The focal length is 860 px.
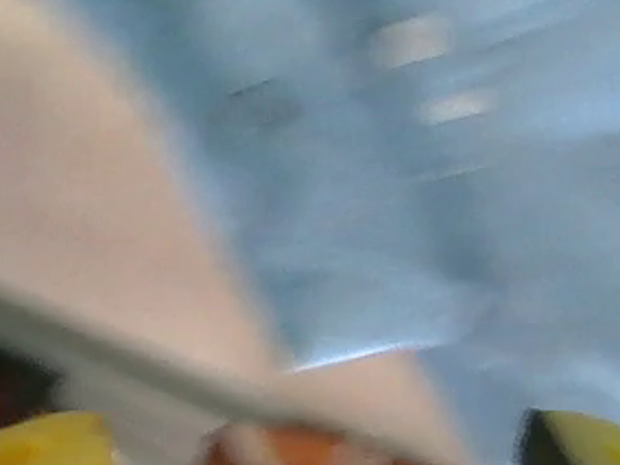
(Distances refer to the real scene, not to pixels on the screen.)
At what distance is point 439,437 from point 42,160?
204mm

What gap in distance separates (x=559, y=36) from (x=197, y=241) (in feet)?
0.64

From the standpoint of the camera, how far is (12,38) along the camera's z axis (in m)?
0.34

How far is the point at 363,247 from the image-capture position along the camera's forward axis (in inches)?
9.98

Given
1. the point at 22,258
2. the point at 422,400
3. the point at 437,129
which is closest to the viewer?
the point at 437,129

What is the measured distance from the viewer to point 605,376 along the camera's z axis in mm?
243

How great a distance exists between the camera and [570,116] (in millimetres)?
207

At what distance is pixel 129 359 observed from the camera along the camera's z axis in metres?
0.42

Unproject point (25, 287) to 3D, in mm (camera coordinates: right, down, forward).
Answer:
(-143, 27, 433)

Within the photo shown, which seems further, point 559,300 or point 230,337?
point 230,337

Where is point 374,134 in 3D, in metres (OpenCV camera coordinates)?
(0.018, -0.027, 0.235)

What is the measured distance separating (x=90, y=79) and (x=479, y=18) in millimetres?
184

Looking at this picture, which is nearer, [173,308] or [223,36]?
[223,36]

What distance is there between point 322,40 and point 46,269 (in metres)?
0.24

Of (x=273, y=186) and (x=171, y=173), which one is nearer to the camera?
(x=273, y=186)

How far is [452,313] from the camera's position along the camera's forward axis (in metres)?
0.25

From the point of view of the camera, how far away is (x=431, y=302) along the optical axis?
0.809 feet

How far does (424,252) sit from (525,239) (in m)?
0.03

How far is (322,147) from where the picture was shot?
248 millimetres

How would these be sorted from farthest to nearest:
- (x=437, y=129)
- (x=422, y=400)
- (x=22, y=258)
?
(x=22, y=258)
(x=422, y=400)
(x=437, y=129)

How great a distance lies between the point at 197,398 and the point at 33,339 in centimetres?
10.6

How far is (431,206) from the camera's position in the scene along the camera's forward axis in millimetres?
234

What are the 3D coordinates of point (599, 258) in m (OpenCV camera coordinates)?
(0.075, 0.007, 0.223)
